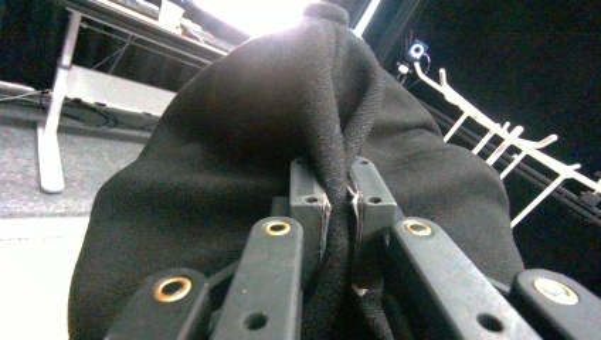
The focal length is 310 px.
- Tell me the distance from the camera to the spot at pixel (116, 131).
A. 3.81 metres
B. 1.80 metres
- B. 1.80 metres
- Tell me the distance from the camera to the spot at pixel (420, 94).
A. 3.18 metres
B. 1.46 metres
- B. 1.46 metres
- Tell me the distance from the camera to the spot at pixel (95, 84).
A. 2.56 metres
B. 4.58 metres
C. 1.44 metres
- C. 1.44 metres
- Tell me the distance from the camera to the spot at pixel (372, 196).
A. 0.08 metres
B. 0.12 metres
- A. 0.08 metres
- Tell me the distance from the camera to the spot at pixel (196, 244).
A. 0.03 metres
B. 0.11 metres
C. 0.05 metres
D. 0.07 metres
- B. 0.11 metres
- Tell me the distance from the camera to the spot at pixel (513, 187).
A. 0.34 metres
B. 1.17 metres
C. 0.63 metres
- B. 1.17 metres
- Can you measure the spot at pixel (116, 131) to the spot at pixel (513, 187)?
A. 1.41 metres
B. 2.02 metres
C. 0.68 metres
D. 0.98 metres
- B. 2.02 metres
